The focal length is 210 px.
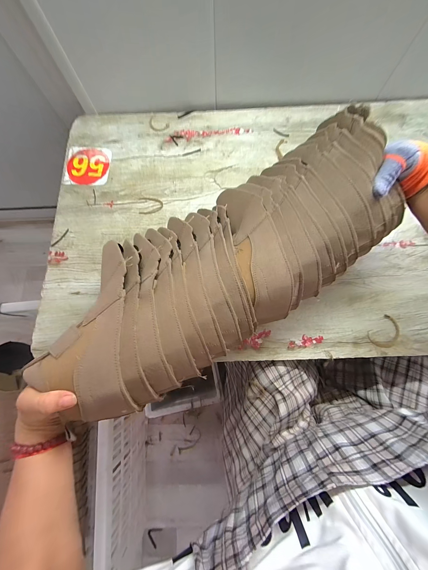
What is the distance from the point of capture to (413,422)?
0.22 meters

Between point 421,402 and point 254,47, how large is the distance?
3.258 feet

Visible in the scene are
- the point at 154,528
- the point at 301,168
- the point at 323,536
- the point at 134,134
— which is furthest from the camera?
the point at 154,528

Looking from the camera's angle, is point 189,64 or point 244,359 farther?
point 189,64

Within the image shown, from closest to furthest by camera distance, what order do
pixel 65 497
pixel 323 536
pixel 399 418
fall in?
pixel 323 536
pixel 399 418
pixel 65 497

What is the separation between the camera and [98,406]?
0.757 feet

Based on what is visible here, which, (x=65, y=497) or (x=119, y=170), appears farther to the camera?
(x=119, y=170)

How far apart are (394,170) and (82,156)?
0.61 meters

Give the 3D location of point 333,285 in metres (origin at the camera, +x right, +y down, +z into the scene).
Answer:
(0.234, 0.000, 0.416)

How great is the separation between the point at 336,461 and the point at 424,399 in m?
0.35

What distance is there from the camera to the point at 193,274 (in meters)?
0.27

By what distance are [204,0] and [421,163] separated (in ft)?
1.56

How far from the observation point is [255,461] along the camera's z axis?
1.211 feet

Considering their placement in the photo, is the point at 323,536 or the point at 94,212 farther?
the point at 94,212

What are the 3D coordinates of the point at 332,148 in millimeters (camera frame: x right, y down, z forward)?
(181, -210, 326)

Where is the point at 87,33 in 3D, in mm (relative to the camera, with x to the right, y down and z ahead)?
(-261, -519, 438)

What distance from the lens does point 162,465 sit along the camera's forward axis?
800 millimetres

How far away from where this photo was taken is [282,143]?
507mm

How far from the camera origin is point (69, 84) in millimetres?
479

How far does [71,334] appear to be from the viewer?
25.4cm

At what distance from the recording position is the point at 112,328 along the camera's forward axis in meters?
0.24

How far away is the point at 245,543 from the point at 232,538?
2.0cm

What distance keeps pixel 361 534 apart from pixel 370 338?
29.7 centimetres
